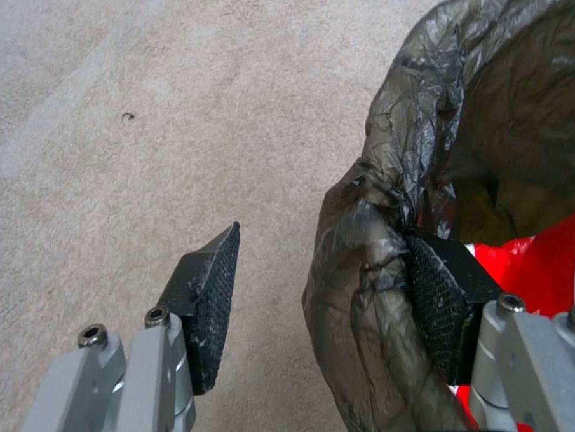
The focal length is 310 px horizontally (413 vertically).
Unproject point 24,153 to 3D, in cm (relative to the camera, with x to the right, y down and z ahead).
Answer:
(-32.7, -5.8, 38.7)

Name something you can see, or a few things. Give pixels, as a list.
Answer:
- red packet (547, 253)
- liner (369, 291)

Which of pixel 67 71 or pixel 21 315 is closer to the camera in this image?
pixel 21 315

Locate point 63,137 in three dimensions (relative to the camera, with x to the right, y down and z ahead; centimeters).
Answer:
(-28.7, -7.5, 39.8)

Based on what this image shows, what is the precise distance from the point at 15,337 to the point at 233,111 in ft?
0.988

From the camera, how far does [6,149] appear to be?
1.272 ft

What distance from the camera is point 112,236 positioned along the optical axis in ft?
1.133

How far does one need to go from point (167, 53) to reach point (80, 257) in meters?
0.260

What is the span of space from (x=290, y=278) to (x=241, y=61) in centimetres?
27.3

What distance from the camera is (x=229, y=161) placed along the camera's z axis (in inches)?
15.52

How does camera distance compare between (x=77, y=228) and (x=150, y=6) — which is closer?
(x=77, y=228)

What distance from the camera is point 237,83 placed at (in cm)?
45.2

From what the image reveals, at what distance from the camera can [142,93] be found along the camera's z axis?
1.427ft

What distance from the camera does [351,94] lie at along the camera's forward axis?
1.502ft

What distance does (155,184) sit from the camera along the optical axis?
1.229 ft

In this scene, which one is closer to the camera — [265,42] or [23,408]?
[23,408]

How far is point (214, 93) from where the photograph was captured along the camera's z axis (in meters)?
0.441

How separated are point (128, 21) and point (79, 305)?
0.357m
